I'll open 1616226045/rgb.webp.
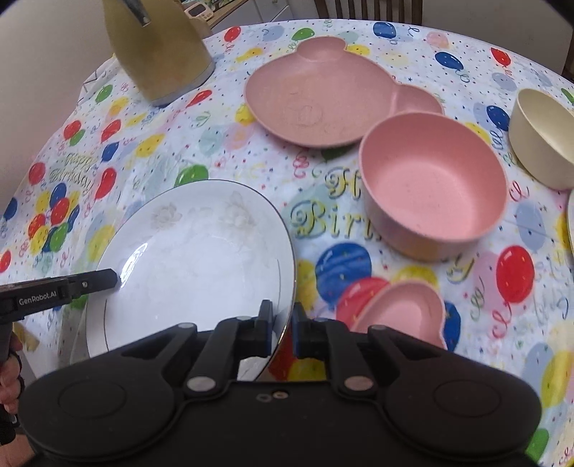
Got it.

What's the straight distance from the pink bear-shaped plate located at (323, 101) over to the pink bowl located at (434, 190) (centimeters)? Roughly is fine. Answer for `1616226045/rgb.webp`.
17cm.
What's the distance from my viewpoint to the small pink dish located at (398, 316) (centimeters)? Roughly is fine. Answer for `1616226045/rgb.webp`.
17cm.
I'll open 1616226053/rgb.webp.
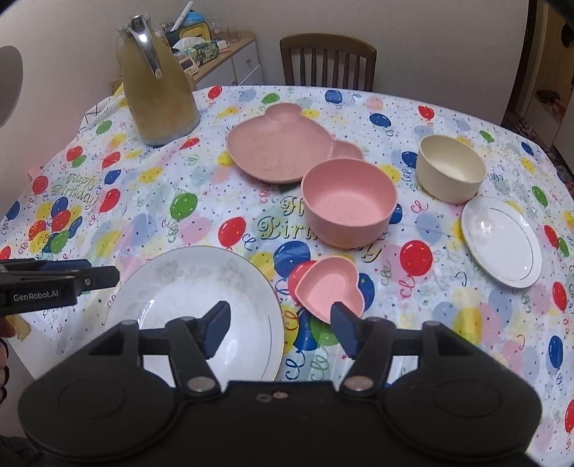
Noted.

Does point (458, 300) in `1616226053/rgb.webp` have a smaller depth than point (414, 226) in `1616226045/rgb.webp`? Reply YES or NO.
NO.
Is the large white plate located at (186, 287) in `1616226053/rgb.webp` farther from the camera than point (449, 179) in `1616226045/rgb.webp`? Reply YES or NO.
YES.
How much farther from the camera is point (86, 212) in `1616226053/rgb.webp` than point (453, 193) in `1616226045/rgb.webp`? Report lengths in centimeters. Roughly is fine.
21cm.
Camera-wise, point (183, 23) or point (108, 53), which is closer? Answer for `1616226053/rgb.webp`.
Point (108, 53).
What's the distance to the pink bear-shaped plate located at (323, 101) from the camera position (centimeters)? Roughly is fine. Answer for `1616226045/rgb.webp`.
28cm.
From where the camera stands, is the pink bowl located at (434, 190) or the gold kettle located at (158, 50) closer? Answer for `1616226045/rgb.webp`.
The pink bowl.
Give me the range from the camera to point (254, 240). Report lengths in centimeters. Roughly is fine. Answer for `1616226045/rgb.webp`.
18cm.
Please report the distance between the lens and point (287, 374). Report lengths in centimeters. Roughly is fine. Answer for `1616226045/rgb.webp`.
18cm.
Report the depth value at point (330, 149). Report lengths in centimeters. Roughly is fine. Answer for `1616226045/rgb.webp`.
25cm.
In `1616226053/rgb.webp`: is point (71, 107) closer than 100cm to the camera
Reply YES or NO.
YES.
